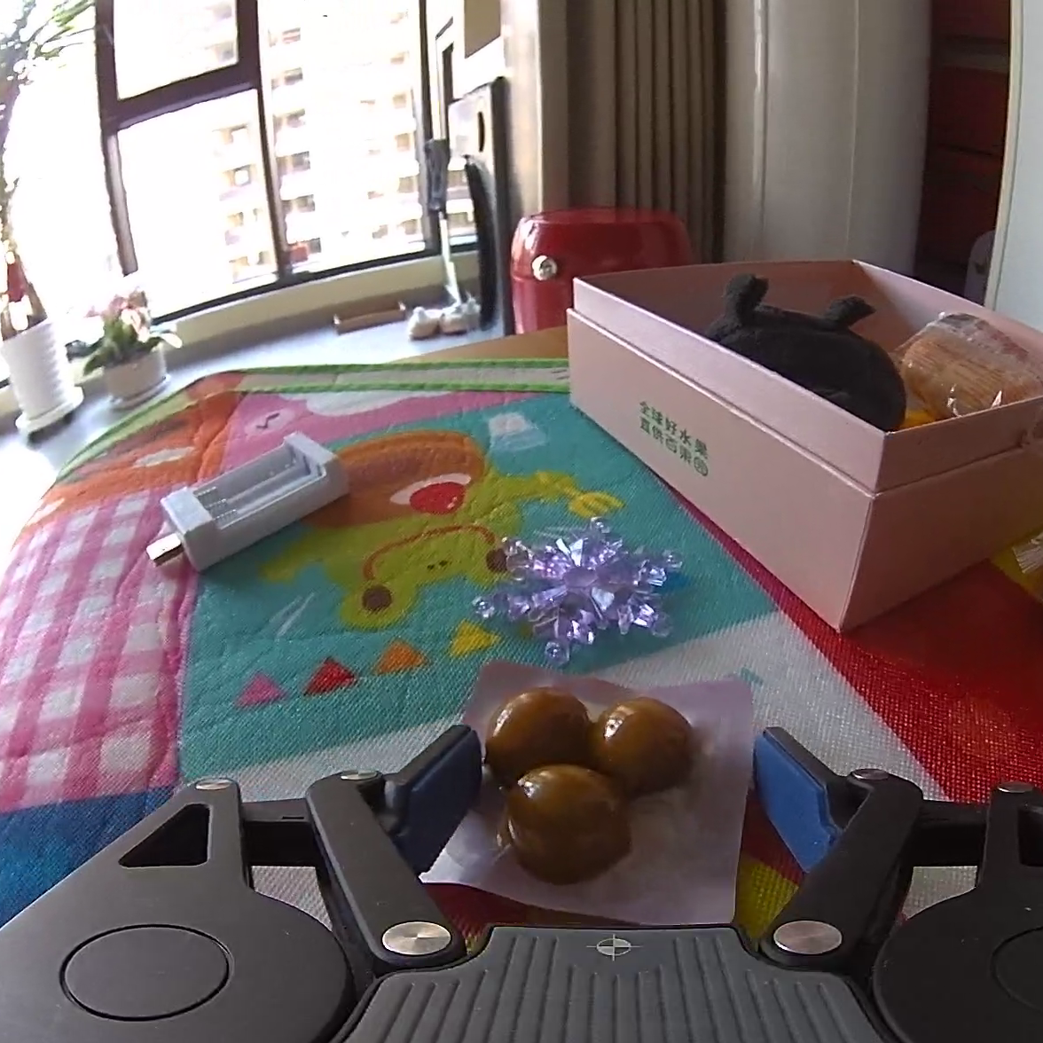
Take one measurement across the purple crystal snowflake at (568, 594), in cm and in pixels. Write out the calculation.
Real size ≈ 6.9 cm
Edges: (476, 615), (678, 570)
Size in the image = √((678 - 476)² + (615 - 570)²) = 207 px
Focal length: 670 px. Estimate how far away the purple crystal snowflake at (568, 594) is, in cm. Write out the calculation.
Distance = focal length · real size / size in the image = 670 · 6.9 / 207 = 22.3 cm
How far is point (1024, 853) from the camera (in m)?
0.075
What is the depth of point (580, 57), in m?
0.820
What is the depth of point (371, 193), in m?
2.270
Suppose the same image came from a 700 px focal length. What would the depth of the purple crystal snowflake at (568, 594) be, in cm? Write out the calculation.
Distance = focal length · real size / size in the image = 700 · 6.9 / 207 = 23.3 cm
